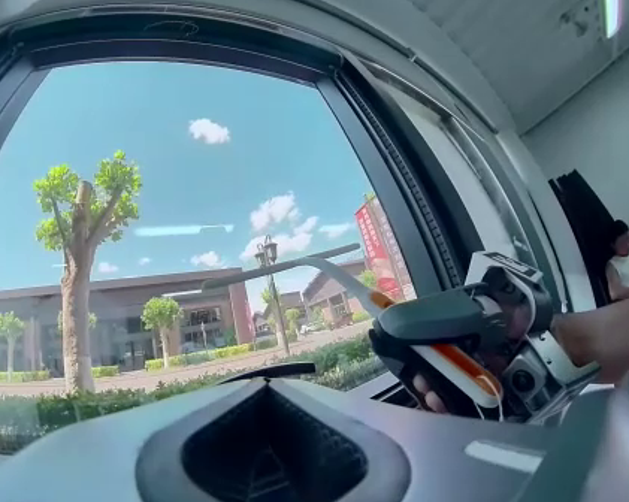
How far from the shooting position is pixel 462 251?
1.228 ft

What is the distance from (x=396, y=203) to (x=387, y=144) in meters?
0.130

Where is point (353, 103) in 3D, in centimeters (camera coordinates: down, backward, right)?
(-34.8, -49.9, 10.2)

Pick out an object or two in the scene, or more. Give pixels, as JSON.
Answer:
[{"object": "blade", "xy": [304, 260]}]

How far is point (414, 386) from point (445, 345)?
0.040 meters

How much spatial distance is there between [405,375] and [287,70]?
653 millimetres

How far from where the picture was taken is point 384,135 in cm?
45.3

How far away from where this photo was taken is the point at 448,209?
0.396 meters

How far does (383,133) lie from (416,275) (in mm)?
294

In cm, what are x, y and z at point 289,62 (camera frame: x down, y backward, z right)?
(-45.6, -46.1, -4.1)

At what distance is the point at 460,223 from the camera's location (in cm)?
38.9

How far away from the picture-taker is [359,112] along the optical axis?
1.606ft

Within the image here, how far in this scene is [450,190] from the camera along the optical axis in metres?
0.423

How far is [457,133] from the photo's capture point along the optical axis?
5.922 ft

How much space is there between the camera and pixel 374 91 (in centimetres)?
49.5
